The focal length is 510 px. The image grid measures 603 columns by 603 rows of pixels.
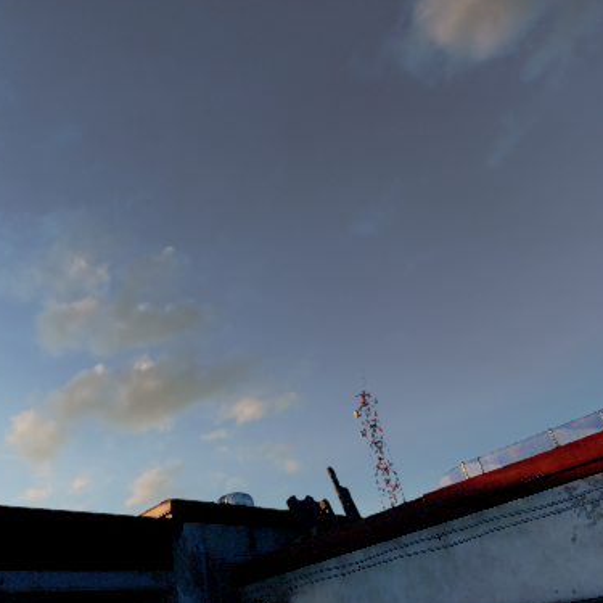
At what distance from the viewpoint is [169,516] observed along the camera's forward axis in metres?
5.92

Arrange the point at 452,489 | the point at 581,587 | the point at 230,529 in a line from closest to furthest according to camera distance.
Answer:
the point at 581,587 → the point at 452,489 → the point at 230,529

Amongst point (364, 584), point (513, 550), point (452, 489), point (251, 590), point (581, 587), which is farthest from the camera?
point (251, 590)

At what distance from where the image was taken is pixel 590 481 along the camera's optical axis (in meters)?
4.04

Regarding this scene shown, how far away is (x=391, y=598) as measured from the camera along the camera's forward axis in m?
4.70

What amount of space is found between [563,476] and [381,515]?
1.67 metres

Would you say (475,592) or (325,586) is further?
(325,586)

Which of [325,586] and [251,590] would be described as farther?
[251,590]

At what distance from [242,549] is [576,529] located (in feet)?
13.4

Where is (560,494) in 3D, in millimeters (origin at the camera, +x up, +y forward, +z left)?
(-1551, 4139, -1982)

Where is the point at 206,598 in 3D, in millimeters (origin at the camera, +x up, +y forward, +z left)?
(-3520, 5527, 1122)

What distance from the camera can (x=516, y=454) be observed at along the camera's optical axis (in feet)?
18.6

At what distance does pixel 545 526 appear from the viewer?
411 centimetres

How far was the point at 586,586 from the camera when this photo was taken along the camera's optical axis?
3.80 metres

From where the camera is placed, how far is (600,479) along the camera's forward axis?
4.01m

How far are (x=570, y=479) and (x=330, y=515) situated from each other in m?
4.44

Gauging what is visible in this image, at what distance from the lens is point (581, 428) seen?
5.37 metres

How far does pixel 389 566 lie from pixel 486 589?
93 cm

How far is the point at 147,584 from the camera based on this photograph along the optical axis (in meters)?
5.23

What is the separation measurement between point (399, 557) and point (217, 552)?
255 centimetres

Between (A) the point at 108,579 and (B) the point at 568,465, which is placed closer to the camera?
(B) the point at 568,465

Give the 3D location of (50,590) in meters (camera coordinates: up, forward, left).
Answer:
(-2.89, 4.48, 2.49)

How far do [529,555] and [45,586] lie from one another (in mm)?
4397
